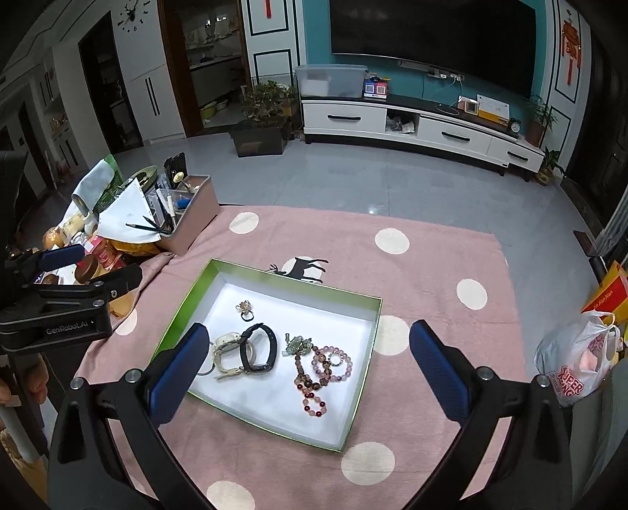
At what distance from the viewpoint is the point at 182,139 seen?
2236 millimetres

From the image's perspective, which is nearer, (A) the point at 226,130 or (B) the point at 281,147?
(B) the point at 281,147

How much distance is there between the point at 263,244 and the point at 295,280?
0.577 feet

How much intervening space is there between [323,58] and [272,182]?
1.125 meters

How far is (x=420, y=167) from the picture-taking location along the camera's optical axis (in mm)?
1473

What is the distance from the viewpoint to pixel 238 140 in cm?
159.4

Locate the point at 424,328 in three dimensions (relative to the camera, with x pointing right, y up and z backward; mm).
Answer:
(53, -35, -100)

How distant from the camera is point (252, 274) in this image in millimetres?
366

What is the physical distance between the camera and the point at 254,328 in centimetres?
32.2

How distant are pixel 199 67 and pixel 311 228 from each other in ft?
9.743

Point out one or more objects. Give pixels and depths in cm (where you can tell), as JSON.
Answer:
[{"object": "pink dotted cloth", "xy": [432, 275], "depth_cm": 41.0}, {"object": "green charm", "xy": [298, 345], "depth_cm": 33.6}, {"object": "small ring", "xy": [245, 308]}, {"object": "pale watch", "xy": [228, 347], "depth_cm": 32.8}, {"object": "green box", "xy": [275, 283], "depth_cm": 36.0}, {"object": "black band watch", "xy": [257, 349]}]

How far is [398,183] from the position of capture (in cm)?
136.3

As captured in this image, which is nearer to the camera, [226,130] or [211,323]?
[211,323]

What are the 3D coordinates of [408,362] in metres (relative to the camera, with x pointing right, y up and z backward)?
(0.146, -0.161, -0.314)

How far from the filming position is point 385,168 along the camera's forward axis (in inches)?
57.90

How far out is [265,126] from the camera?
152.8cm

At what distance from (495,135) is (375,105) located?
93.5 centimetres

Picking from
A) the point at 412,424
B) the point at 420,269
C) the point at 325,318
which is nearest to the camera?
the point at 412,424
